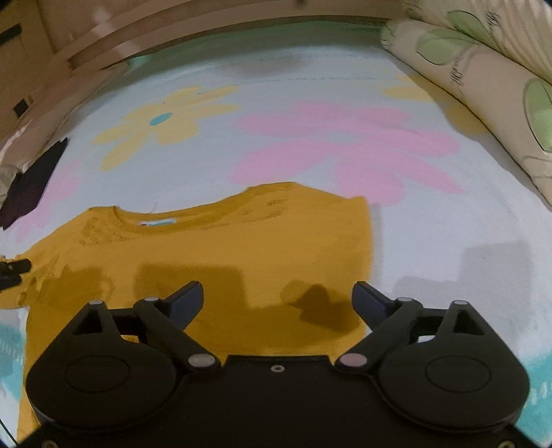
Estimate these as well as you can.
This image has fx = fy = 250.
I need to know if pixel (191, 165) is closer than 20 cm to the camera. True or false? false
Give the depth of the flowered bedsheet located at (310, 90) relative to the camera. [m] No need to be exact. roughly 0.40 m
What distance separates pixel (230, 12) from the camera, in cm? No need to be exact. roughly 66 cm
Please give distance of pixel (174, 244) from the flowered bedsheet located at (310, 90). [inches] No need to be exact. roughly 13 in
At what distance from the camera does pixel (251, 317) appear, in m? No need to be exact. roughly 0.19 m
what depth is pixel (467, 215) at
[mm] roughly 222 mm
